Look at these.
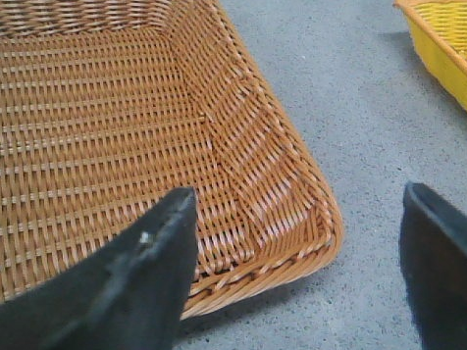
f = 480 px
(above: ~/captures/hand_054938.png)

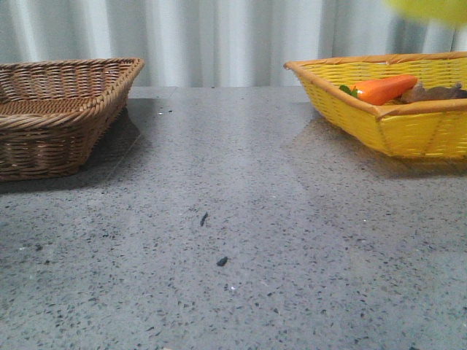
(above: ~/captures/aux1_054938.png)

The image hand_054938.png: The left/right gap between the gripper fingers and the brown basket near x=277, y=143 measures 1 centimetre to the left.
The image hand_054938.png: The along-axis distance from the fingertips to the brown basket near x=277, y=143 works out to 20 centimetres.
